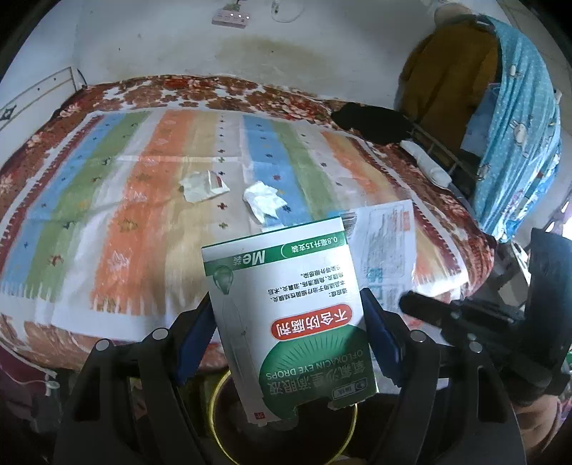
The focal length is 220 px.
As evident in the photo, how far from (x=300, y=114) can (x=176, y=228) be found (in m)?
0.904

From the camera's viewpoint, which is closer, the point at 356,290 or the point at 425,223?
the point at 356,290

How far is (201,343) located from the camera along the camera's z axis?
8.6cm

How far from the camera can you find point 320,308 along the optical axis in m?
0.095

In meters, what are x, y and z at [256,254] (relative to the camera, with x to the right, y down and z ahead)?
(-0.015, 0.008, 0.099)

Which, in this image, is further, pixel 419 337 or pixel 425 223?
pixel 425 223

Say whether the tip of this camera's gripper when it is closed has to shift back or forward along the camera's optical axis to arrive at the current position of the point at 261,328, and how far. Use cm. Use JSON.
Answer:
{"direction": "back", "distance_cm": 3.8}

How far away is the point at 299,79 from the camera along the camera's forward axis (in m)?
1.044

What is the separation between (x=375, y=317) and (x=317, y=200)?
0.483 m

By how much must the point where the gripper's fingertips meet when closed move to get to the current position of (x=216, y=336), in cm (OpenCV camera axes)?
(-10.1, 10.4, 14.0)

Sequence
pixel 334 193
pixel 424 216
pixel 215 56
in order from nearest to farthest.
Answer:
pixel 334 193 < pixel 424 216 < pixel 215 56

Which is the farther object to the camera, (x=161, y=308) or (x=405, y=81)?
(x=405, y=81)

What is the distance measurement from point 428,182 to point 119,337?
1.242 m

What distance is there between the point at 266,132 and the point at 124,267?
664 mm

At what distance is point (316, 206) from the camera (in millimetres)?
535

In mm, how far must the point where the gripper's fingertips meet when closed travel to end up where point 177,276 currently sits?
246

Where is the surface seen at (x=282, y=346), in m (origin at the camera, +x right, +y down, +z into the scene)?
(-0.003, 0.050, 0.092)

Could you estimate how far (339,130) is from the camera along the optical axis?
102.5cm

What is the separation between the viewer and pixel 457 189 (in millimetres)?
899

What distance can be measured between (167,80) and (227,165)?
0.850 m

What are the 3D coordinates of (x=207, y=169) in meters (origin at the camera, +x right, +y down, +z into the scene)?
(-0.204, -0.169, 0.505)

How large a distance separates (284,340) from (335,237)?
0.054 m

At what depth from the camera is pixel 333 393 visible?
3.44 inches

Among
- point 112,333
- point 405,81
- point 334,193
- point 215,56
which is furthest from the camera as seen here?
point 405,81

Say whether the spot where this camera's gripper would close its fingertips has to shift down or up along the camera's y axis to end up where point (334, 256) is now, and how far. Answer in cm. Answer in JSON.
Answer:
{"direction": "up", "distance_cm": 2.6}

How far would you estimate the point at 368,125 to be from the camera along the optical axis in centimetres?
113.0

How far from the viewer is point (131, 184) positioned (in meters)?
0.396
